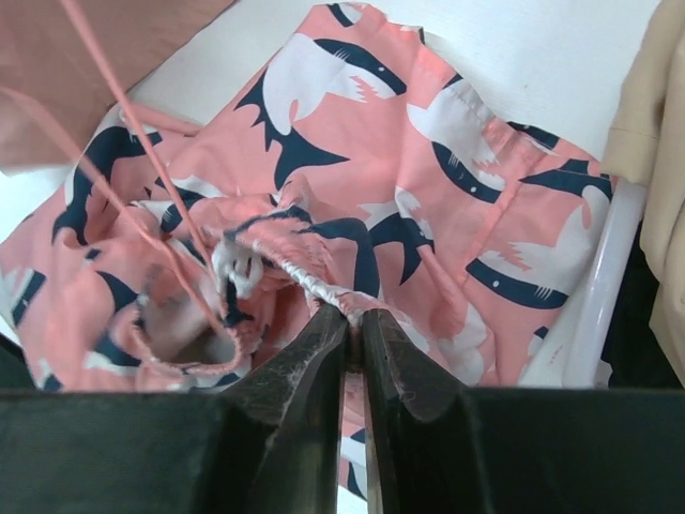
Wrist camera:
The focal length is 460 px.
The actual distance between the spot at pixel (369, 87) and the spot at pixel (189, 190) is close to 6.2 inches.
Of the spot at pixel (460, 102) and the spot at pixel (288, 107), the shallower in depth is the spot at pixel (460, 102).
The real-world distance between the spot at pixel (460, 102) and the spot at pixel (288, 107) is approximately 5.0 inches.
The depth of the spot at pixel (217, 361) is 12.8 inches.
